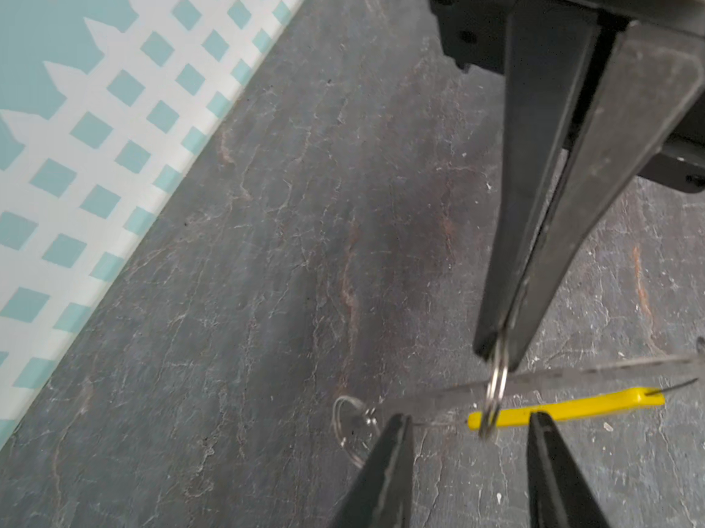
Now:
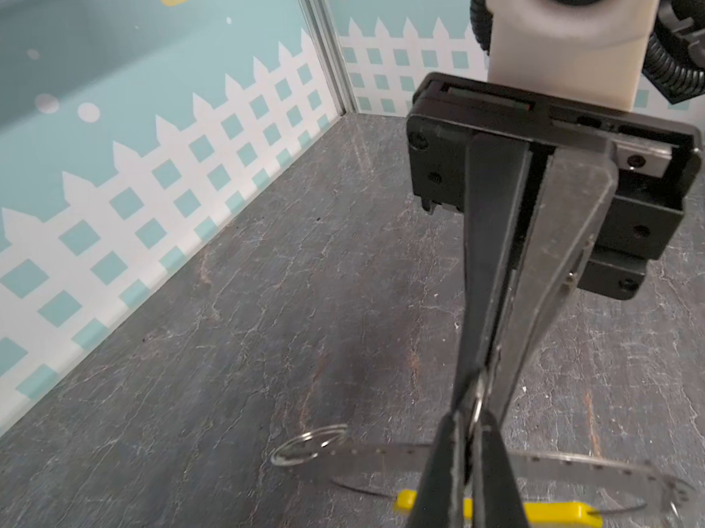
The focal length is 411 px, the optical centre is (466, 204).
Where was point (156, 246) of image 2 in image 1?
[172, 129]
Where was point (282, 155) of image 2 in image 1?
[279, 9]
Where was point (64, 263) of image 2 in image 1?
[87, 157]
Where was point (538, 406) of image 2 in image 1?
[581, 263]
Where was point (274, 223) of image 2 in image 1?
[284, 91]
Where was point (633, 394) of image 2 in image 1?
[687, 245]
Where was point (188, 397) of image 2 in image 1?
[237, 274]
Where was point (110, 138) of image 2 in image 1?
[79, 15]
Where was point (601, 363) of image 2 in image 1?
[651, 215]
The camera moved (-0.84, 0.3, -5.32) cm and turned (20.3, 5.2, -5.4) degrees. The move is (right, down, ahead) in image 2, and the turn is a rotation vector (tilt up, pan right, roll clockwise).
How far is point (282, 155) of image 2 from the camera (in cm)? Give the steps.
Match in image 1: (279, 9)
Lens distortion: small, but non-square pixels can throw off triangulation
Estimated depth: about 74.9 cm
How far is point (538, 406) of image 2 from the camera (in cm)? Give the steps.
Match in image 1: (581, 263)
Lens distortion: small, but non-square pixels can throw off triangulation
Estimated depth: about 36.5 cm
